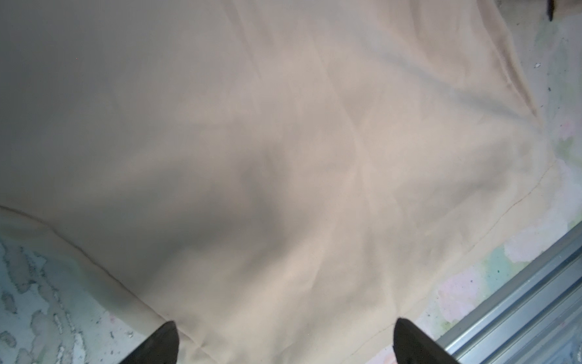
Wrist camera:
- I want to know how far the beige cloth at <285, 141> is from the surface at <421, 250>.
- 13.6 cm
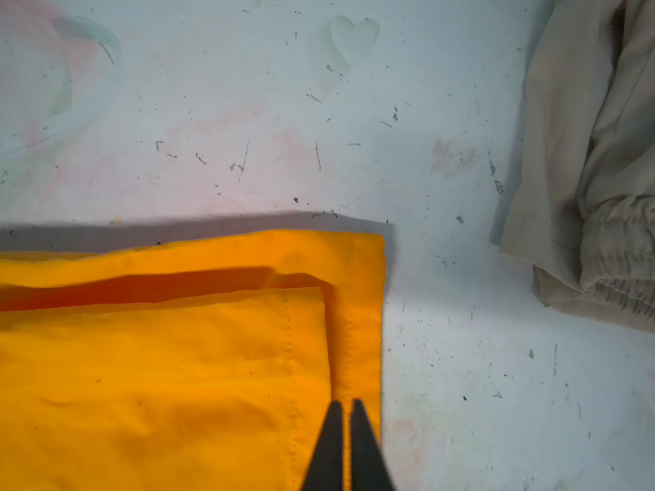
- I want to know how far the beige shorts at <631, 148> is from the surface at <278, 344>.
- 22.0 cm
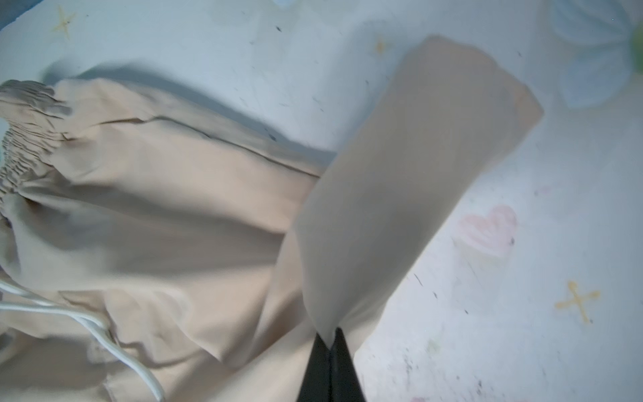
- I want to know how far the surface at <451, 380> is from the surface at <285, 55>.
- 26.0 cm
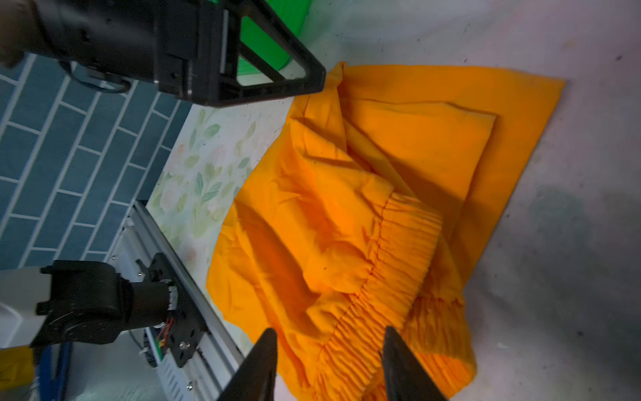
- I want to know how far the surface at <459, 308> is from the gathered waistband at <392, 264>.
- 5.3 cm
